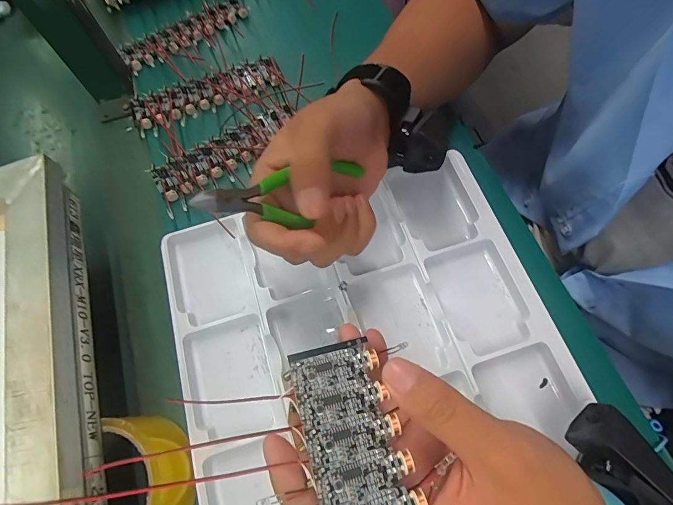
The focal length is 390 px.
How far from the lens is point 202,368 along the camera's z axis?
30.2 cm

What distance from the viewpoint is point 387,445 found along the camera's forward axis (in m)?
0.177

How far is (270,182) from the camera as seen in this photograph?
9.18 inches

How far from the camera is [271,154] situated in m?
0.242

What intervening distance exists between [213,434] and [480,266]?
0.804 ft

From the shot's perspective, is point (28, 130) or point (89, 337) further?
point (28, 130)

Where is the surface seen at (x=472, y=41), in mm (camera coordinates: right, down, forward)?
(131, -205, 375)

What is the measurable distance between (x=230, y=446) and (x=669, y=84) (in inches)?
13.81

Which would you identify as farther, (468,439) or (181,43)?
(181,43)

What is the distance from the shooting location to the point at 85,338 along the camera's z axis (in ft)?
0.892

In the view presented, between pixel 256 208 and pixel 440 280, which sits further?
pixel 440 280

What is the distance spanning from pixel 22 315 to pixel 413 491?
251 mm

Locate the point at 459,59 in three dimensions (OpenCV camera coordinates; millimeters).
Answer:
(120, -189, 380)

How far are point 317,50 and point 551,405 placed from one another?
1.512ft

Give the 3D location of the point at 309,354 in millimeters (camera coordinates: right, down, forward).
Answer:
(-14, 52, 196)

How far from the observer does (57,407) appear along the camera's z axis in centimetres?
22.6

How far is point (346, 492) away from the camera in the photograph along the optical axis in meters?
0.165

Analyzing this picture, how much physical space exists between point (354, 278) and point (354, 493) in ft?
0.561

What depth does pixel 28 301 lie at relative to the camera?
24.5 cm

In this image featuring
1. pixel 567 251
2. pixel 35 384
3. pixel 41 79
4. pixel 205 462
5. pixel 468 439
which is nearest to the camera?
pixel 468 439

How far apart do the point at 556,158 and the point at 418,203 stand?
141mm

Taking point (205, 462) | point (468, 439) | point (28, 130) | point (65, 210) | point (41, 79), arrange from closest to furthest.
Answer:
point (468, 439), point (205, 462), point (65, 210), point (28, 130), point (41, 79)

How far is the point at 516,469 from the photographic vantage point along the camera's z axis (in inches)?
6.48
